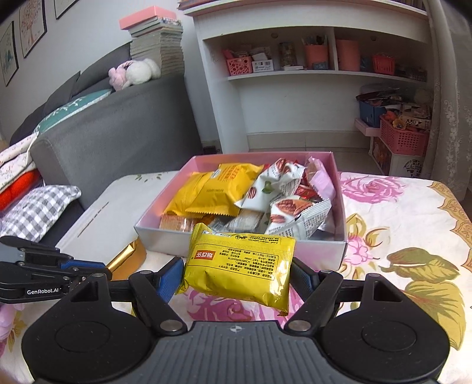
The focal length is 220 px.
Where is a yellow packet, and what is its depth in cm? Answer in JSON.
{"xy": [242, 265], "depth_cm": 12.1}
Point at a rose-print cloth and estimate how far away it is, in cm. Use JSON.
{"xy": [413, 213], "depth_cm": 24.5}
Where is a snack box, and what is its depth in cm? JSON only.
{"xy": [312, 250], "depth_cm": 19.8}
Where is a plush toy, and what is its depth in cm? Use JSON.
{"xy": [134, 72], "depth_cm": 66.0}
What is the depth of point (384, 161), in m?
0.815
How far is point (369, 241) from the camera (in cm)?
23.1
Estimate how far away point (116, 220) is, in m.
0.362
